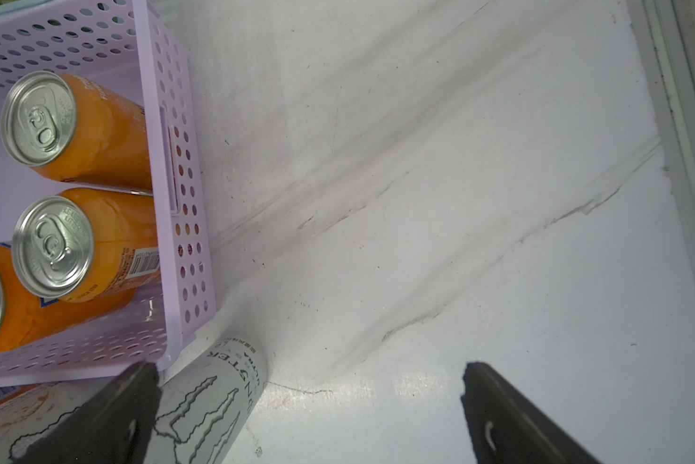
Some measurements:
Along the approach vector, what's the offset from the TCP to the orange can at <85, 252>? 8.3 centimetres
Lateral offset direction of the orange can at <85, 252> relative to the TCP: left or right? left
